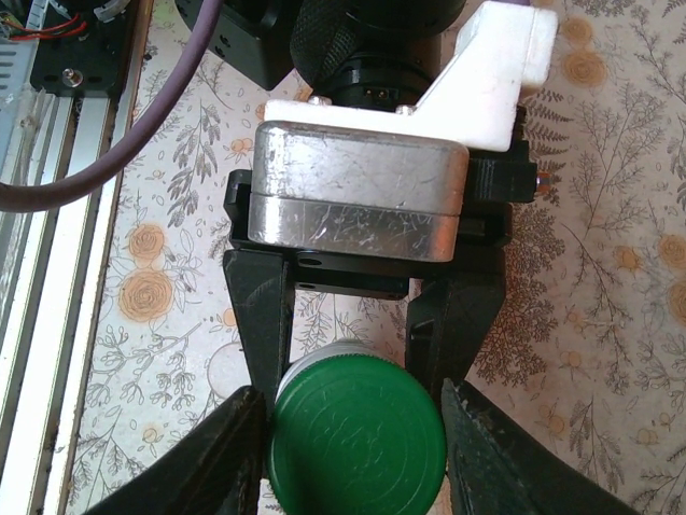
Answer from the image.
- How far does the camera sit from the green cap located at (358, 439)? Answer in cm. Number only.
= 8.7
- How far does the camera sit from the spot at (373, 316)? Answer in cm. Number only.
= 30.2
- How far does the camera sit from the spot at (535, 346)? Answer in cm. Number only.
= 29.8
- How far does the camera sit from the spot at (47, 436)? Answer in cm. Number only.
= 27.4
- How far does the camera sit from the spot at (299, 111)? Answer in cm. Number only.
= 8.3
- How far does the camera sit from the spot at (271, 29)? Answer in cm. Number only.
= 18.0
- quick q: the spot at (59, 63) farther from cam than the spot at (670, 437)? (yes/no)
= Yes
